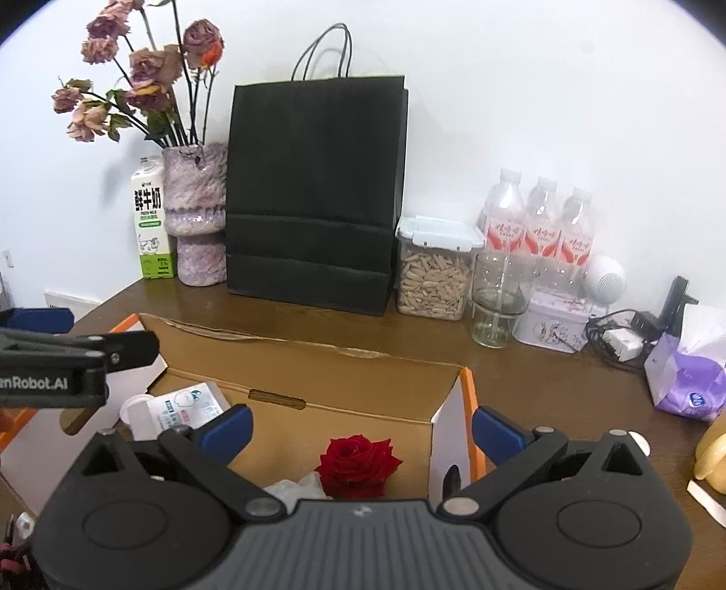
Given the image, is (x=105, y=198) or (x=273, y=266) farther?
(x=105, y=198)

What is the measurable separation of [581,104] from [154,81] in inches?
24.35

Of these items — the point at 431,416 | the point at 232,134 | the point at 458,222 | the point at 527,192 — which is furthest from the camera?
the point at 458,222

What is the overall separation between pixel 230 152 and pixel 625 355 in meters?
0.663

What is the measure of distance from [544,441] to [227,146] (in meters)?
0.542

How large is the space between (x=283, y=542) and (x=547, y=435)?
0.248 feet

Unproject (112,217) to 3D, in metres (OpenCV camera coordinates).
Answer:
(-0.617, -0.273, 0.624)

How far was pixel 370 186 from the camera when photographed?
15.66 inches

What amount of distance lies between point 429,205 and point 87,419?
0.525m

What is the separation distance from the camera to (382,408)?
0.297 metres

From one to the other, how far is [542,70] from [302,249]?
473mm

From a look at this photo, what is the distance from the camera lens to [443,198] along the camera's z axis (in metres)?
0.492

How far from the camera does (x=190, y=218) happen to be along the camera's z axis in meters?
0.456

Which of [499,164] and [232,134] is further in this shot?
[499,164]

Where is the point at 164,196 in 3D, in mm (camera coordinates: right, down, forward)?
(-326, -216, 451)

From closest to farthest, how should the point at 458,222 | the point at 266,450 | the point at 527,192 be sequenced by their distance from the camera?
the point at 266,450 → the point at 527,192 → the point at 458,222

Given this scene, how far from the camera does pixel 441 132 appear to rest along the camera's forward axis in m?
0.441

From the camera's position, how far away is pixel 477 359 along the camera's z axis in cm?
40.1

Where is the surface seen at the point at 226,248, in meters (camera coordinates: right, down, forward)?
(-0.211, -0.124, 0.480)

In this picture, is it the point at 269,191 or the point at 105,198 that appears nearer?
the point at 269,191

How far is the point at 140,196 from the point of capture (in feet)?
1.557

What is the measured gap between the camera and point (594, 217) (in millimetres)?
441

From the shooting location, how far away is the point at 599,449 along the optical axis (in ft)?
0.229
